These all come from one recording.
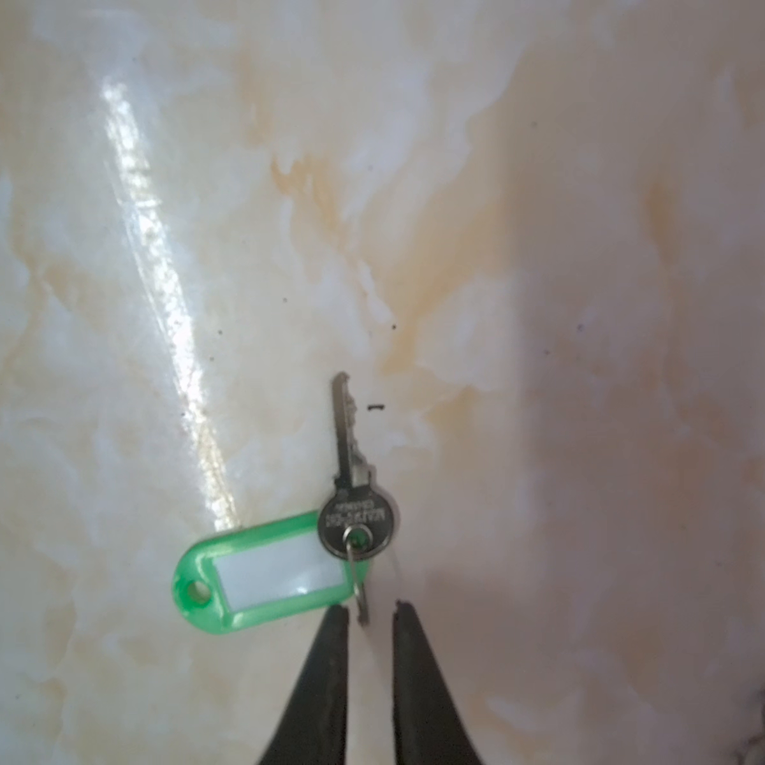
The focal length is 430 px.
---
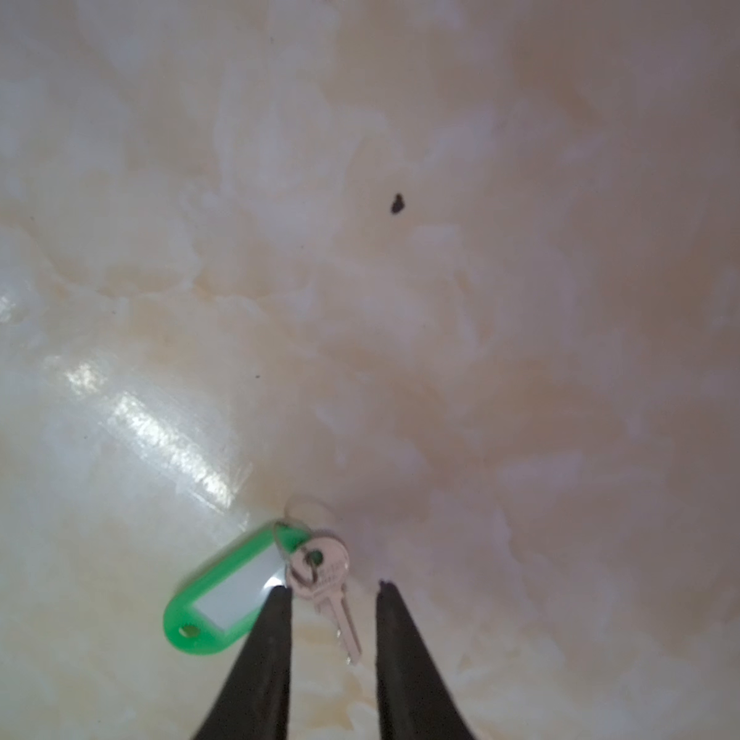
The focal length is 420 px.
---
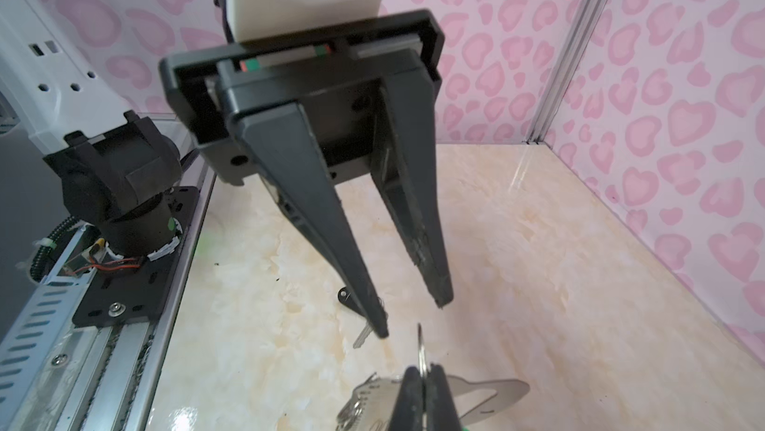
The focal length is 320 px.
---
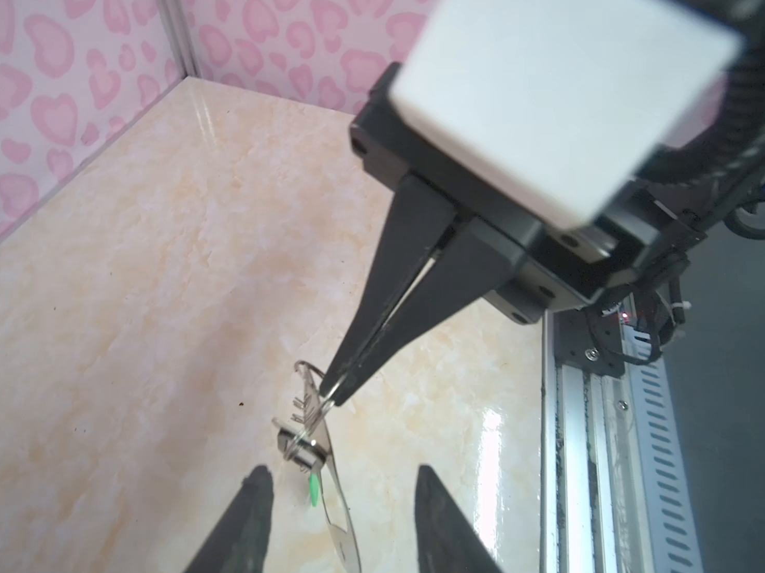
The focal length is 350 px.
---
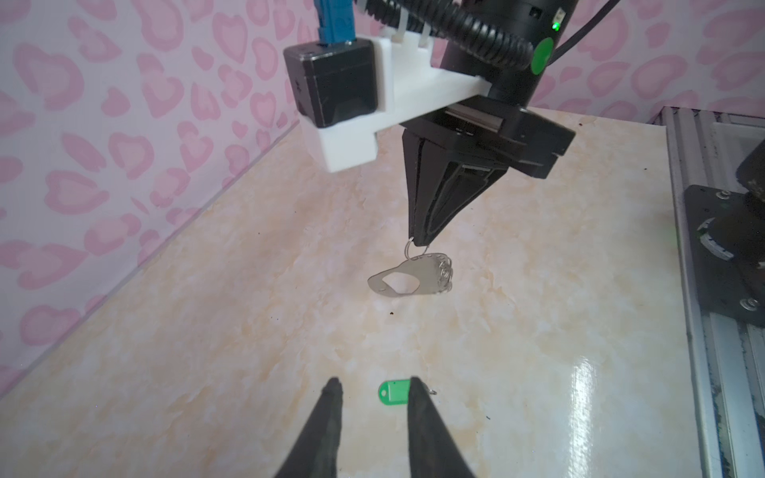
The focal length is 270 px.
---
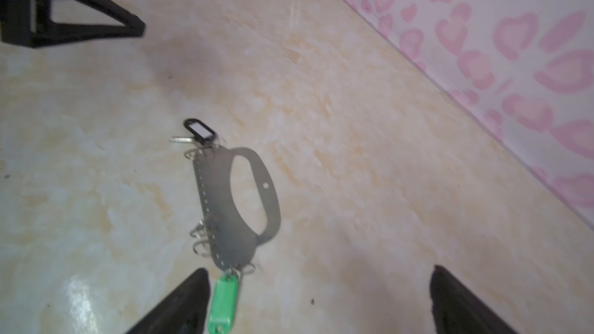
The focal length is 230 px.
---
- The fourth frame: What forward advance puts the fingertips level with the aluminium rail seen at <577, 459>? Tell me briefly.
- 17.1cm in the pointing direction.
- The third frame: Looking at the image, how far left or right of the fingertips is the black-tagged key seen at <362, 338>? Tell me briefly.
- 6.3cm left, more or less.
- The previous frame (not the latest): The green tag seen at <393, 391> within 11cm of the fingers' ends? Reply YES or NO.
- NO
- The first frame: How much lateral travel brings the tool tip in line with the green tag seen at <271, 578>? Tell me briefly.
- Probably 2.3cm left.
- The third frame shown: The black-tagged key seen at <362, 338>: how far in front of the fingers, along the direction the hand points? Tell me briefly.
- 19.0cm from the fingertips.
